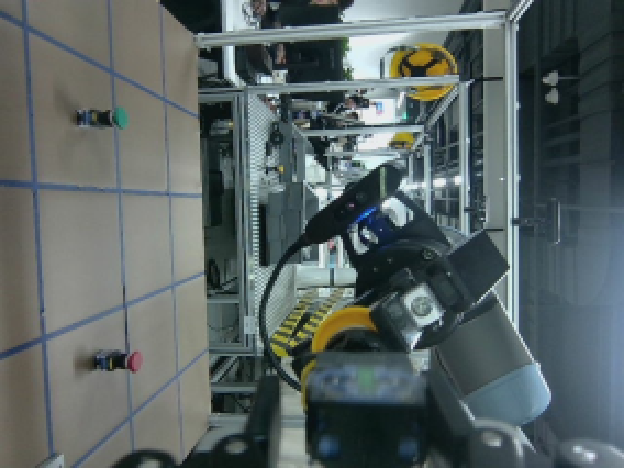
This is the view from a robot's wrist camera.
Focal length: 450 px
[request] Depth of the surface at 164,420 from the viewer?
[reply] Around 1.126 meters.
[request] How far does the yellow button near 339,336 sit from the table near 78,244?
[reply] Around 0.720 meters.
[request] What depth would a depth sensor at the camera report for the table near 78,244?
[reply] Around 0.803 meters.
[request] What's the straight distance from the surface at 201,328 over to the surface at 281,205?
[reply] Around 0.960 meters.
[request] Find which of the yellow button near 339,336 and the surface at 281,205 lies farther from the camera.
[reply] The surface at 281,205.
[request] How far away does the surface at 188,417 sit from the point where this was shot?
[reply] Around 1.273 meters.
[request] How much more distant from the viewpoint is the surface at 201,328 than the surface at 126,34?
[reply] Around 0.416 meters.
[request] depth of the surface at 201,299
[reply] Around 1.392 meters.
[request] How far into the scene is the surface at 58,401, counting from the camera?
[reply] Around 0.742 meters.
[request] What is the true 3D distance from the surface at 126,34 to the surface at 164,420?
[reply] Around 0.908 meters.
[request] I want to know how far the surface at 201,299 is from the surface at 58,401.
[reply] Around 0.659 meters.
